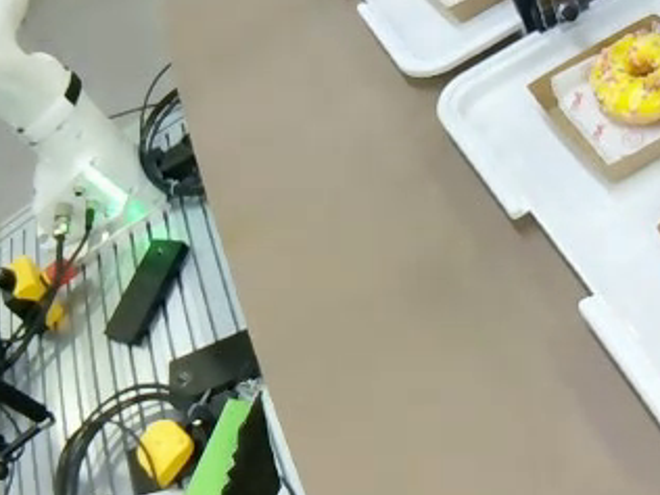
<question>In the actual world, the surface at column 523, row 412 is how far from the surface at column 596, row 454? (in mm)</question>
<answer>62</answer>
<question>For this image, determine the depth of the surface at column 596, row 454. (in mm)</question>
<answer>462</answer>
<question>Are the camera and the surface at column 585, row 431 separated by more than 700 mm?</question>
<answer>no</answer>
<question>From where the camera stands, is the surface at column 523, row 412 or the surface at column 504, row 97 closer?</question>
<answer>surface at column 523, row 412</answer>
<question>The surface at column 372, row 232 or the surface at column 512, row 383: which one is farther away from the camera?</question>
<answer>surface at column 372, row 232</answer>
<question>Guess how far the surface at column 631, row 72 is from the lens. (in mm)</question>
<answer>589</answer>
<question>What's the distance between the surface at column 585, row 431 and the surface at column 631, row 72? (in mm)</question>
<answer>307</answer>
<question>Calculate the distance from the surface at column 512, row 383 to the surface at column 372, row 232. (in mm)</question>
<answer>201</answer>
